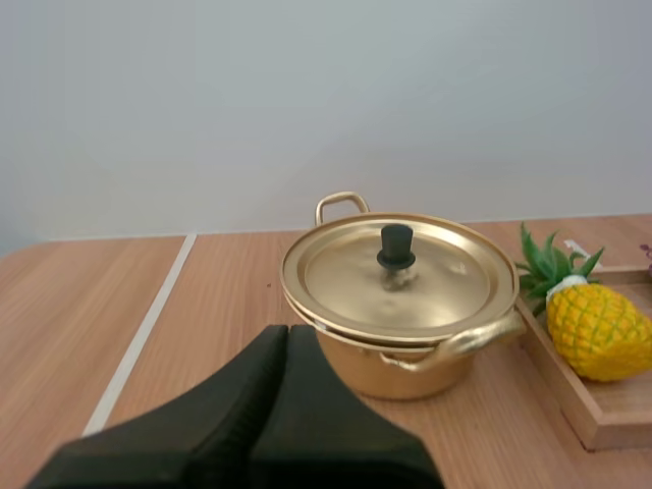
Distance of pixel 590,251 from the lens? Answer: 439 millimetres
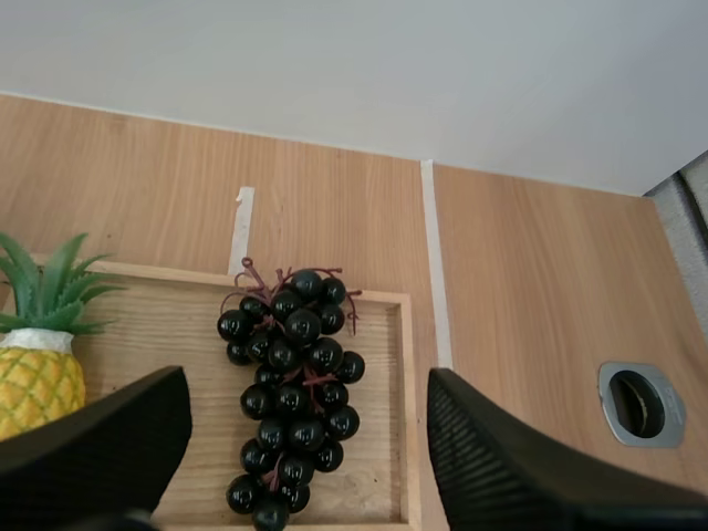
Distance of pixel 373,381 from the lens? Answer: 306 millimetres
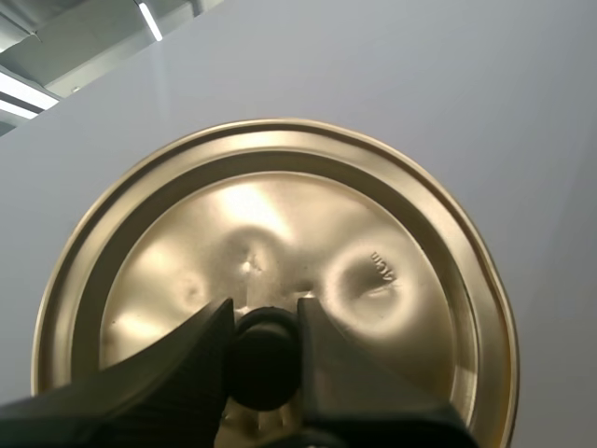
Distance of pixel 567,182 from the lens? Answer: 447 millimetres
